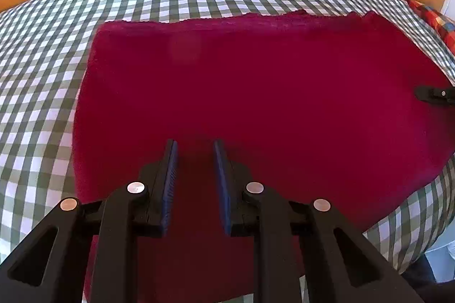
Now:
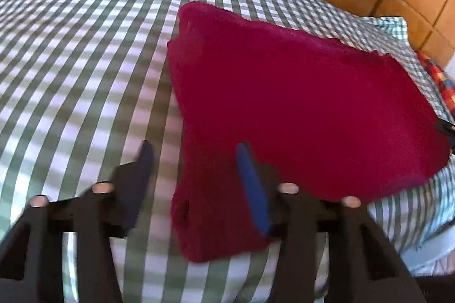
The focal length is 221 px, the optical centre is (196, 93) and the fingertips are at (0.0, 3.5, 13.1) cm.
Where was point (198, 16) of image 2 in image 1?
[109, 39]
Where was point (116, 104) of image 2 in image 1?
[40, 158]
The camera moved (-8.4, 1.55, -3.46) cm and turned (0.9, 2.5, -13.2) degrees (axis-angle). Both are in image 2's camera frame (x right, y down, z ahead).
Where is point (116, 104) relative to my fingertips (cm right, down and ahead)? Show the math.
Same point in image 1: (40, 158)
Lens distortion: too large to triangulate
Depth: about 18.5 cm
Right of the camera: about -7.0 cm
Down from the camera: about 1.0 cm
Offset = (right, down, depth) - fingertips = (-7.0, 1.0, 18.5) - (0.0, 3.5, 13.1) = (-7.0, -2.5, 5.4) cm
Between the fingers? no
